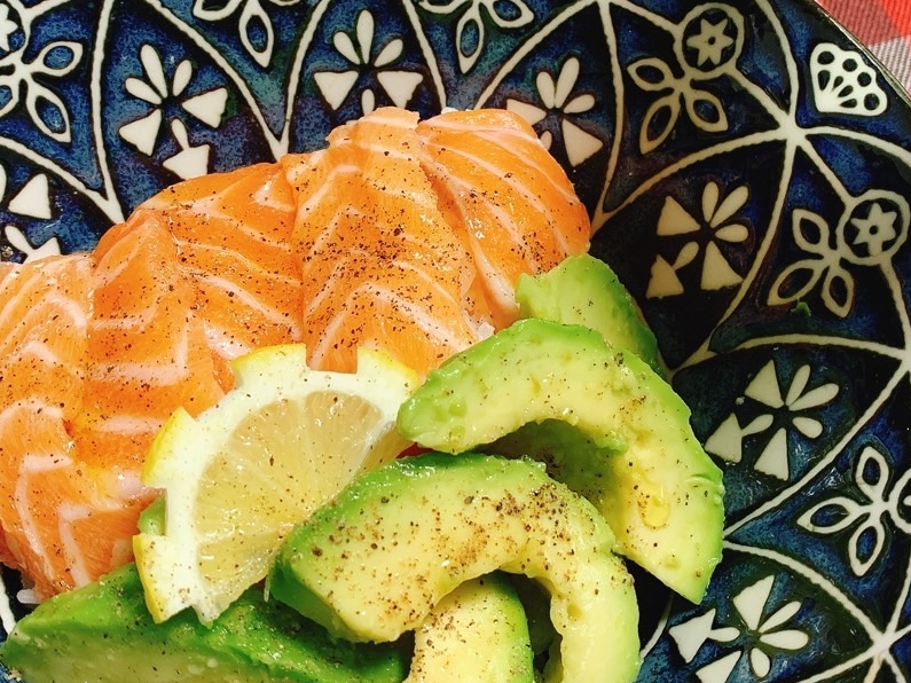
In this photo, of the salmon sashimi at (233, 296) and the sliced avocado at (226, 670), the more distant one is the salmon sashimi.
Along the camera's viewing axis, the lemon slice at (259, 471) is 25.6 centimetres out.
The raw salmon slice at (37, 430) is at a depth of 26.8 centimetres.
